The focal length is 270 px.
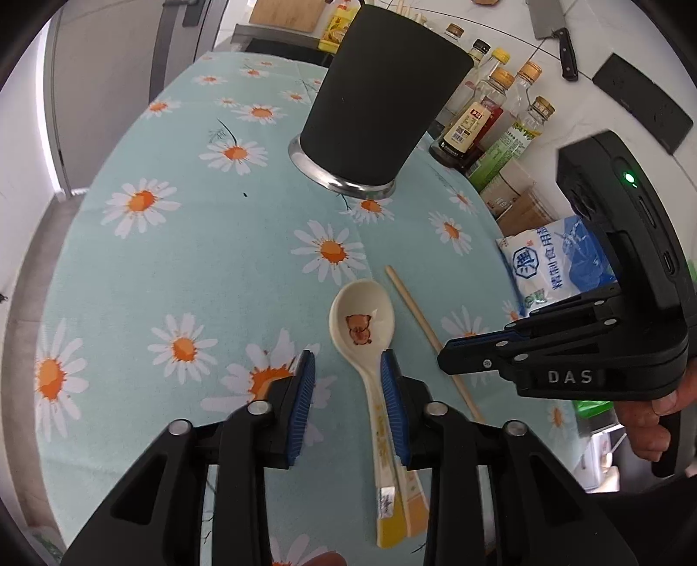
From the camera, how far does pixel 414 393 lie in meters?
0.086

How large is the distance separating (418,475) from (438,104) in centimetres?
26.8

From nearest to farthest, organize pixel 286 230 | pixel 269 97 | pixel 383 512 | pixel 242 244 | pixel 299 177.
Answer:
pixel 383 512 → pixel 242 244 → pixel 286 230 → pixel 299 177 → pixel 269 97

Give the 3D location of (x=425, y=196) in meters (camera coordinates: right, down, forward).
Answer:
(0.089, -0.112, 0.294)

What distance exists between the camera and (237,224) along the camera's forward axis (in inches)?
6.60

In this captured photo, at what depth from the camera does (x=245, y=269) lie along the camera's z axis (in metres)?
0.154

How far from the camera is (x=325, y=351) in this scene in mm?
149

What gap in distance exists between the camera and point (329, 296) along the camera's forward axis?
169mm

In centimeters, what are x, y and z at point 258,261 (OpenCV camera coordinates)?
(-5.7, -1.8, 16.0)

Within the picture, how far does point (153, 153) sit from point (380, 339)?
24.4 cm

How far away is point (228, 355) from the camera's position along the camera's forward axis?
125mm

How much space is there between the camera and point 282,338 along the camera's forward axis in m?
0.142

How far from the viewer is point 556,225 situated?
25.7 centimetres

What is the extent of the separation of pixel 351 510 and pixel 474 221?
33.6cm

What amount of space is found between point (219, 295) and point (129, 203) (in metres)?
0.107

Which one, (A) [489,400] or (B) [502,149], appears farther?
(B) [502,149]

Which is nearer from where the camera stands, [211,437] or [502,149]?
[211,437]

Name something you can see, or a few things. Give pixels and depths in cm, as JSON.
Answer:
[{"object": "cream spoon", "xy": [362, 325], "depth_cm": 15.5}, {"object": "wooden chopstick", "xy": [417, 314], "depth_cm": 19.1}, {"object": "blue-and-white salt bag", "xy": [549, 265], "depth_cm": 26.1}, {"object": "black utensil holder", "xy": [384, 104], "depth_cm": 16.6}]
